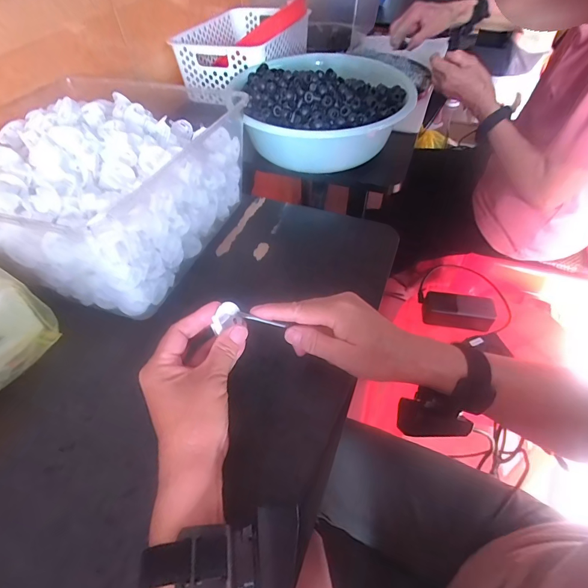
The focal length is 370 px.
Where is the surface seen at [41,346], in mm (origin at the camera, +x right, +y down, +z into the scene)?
(-273, 57, 396)

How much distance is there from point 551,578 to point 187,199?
47.4 centimetres

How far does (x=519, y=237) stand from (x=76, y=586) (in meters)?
0.87

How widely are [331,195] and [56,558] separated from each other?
68.3 cm

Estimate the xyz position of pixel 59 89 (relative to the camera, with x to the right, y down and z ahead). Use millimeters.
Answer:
(-338, -296, 528)

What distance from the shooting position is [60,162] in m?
0.40

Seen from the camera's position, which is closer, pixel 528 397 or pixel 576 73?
pixel 528 397

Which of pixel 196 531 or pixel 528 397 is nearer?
pixel 196 531

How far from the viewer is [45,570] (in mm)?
262

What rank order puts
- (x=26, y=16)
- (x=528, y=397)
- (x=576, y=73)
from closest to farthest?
(x=528, y=397) < (x=26, y=16) < (x=576, y=73)

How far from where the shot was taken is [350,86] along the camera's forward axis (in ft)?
1.83

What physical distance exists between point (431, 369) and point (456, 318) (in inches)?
18.43

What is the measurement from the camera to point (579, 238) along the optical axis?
76.7 centimetres

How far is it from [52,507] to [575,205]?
888 millimetres

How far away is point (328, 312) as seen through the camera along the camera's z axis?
31.9cm

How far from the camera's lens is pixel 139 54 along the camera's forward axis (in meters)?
0.67

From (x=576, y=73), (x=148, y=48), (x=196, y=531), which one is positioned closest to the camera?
(x=196, y=531)

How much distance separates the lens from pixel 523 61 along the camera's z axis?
194.8cm

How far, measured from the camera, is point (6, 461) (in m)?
0.31

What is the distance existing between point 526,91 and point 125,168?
8.566 ft

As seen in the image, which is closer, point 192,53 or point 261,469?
point 261,469

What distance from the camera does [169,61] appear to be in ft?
2.38

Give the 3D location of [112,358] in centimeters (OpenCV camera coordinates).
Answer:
(-18.5, 6.5, 37.2)
